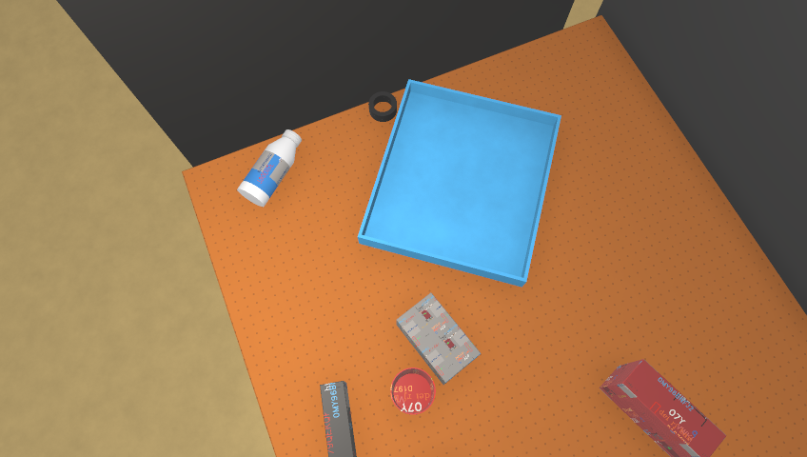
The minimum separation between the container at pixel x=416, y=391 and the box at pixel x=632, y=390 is 23.6 cm.
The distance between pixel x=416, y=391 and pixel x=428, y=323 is 10.0 cm.
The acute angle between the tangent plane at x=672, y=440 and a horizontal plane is 90 degrees.
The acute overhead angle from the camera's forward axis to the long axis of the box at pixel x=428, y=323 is 38 degrees.
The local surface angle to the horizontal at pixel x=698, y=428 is 0 degrees.
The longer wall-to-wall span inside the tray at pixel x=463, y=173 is 27.9 cm.
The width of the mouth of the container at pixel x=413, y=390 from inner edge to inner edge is 5.7 cm.
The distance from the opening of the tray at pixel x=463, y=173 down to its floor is 2.7 cm.
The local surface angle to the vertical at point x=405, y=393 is 90 degrees.
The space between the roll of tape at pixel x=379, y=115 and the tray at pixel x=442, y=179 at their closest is 0.8 cm.
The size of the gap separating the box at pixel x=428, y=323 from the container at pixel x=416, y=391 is 1.2 cm.
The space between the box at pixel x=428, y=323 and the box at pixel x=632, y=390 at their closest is 17.7 cm.
